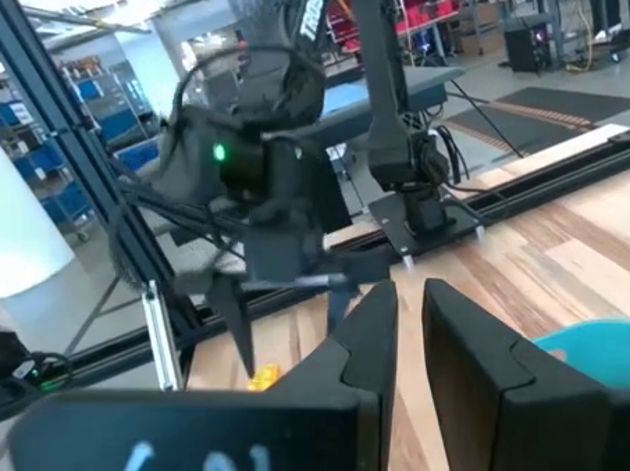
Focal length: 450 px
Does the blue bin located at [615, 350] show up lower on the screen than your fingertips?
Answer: Yes
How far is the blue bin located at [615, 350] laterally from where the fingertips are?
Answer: 159 mm to the right
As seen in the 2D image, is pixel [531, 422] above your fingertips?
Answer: No
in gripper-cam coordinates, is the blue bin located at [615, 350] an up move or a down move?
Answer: Down
